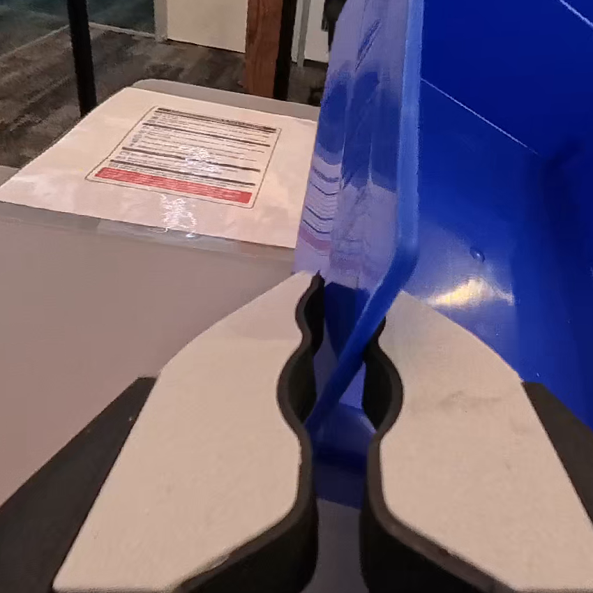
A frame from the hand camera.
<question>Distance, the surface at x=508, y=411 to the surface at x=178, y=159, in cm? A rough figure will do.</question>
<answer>Close to 45 centimetres.</answer>
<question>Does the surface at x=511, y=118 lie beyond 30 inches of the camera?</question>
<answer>nope</answer>
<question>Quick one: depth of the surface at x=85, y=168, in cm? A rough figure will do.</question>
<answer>46 centimetres or so.</answer>
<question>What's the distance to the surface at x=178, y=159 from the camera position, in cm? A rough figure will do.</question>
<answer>The camera is 49 centimetres from the surface at x=178, y=159.</answer>
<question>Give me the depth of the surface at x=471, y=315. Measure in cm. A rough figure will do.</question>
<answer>I'd estimate 24 centimetres.</answer>
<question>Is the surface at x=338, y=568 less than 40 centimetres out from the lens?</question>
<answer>yep</answer>
